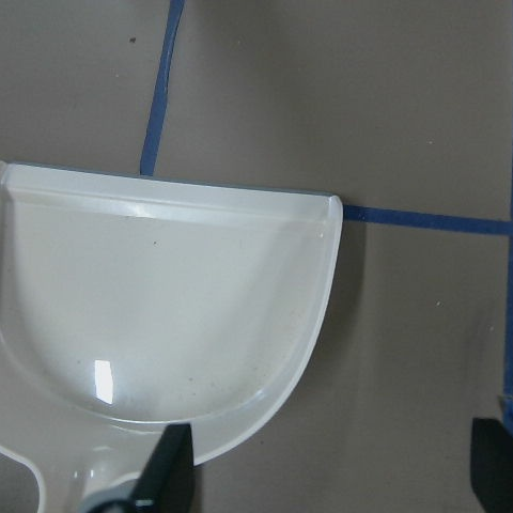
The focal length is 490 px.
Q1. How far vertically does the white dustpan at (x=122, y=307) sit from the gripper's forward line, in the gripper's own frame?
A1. Looks like 1.6 cm up.

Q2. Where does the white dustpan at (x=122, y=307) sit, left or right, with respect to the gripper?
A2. Left, that's it.

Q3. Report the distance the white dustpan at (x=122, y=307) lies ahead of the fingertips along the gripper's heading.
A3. 13.5 cm.

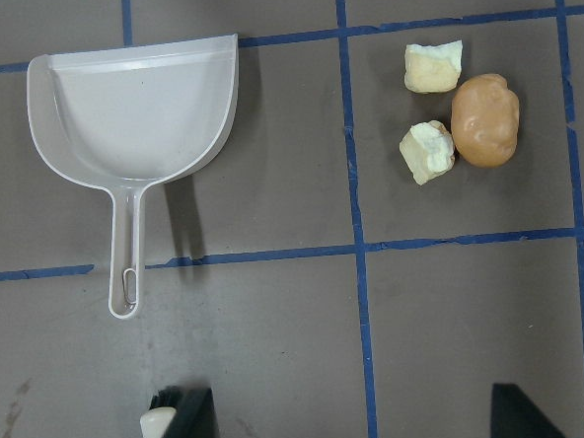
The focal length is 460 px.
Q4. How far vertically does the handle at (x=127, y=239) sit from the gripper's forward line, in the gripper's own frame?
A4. Looks like 2.3 cm up.

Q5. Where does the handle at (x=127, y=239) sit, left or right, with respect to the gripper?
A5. Left, that's it.

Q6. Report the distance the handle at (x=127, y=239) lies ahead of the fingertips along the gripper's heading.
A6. 30.0 cm.

